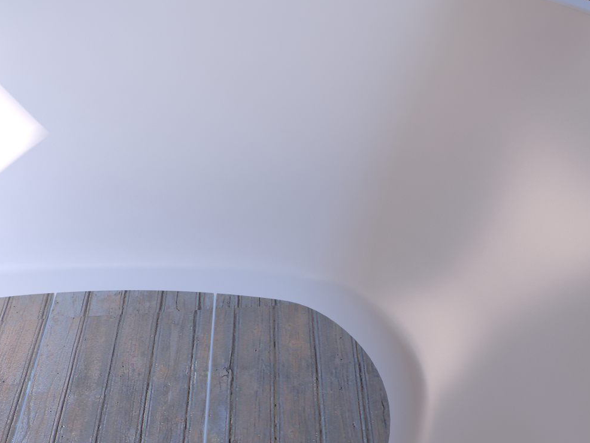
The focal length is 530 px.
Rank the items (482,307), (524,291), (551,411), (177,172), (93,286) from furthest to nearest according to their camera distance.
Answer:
(93,286) > (177,172) > (482,307) > (524,291) > (551,411)

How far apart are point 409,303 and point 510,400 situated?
0.28 metres

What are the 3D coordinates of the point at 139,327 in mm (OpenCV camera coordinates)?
(-354, 240, 1210)

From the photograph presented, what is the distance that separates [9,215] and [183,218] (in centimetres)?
41

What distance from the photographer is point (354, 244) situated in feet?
3.80

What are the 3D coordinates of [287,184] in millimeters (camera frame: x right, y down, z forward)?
(-15, -79, 1126)

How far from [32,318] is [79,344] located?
5.9 inches

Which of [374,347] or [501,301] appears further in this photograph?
[374,347]

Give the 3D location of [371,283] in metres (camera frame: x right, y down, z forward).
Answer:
(0.17, 0.13, 1.16)

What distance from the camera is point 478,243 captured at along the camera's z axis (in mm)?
970

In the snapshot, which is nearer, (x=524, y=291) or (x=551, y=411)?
(x=551, y=411)

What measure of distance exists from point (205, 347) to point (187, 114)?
504 millimetres

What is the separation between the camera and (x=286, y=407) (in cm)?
108

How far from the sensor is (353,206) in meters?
1.12

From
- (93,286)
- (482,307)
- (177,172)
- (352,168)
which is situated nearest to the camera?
(482,307)

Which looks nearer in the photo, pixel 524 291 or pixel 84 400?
pixel 524 291

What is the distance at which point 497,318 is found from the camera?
0.95 metres

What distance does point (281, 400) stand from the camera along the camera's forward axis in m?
1.09

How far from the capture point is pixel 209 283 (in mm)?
1260

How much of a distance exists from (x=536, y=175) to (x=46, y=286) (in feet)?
3.62

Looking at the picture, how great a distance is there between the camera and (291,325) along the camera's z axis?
1.19 m

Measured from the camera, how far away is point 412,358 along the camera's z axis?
109 cm

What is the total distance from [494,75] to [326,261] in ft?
1.77
